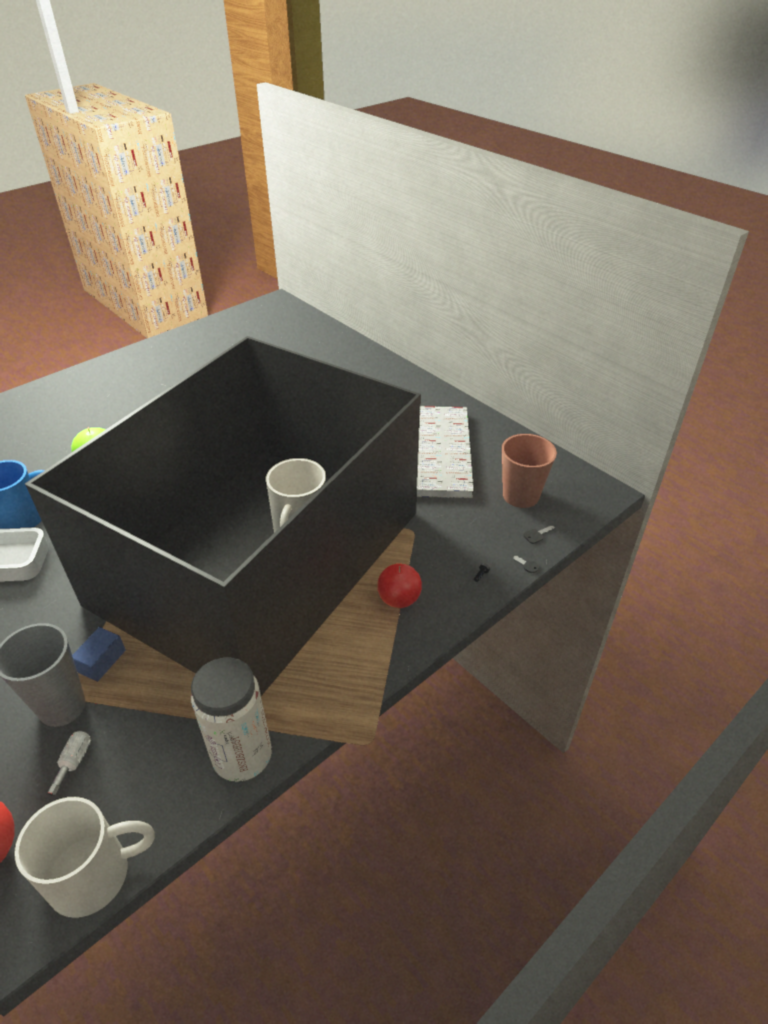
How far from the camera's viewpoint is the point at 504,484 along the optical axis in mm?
1108

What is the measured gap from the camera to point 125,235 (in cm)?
280.6

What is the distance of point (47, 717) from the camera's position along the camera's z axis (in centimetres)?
81.9

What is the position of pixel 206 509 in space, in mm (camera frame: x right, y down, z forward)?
(-277, -4, 1109)

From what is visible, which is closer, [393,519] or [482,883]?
[393,519]

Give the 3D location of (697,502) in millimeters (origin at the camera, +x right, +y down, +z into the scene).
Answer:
(1029, -31, 2333)

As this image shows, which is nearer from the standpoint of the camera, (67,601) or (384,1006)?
(67,601)

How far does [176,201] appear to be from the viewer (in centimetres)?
287.6

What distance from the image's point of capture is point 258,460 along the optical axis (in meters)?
1.20

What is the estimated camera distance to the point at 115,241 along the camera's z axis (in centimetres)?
287.9

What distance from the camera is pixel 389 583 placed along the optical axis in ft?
3.07

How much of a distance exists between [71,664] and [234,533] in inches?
12.90

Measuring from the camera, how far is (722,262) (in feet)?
2.88

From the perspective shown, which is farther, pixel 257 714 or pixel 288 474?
pixel 288 474

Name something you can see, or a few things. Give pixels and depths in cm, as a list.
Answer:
- jar [231,718]: 70.2 cm

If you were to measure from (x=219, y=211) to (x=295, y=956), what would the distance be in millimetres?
3962

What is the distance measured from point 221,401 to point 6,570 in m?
0.38

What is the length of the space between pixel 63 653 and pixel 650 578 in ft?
5.69
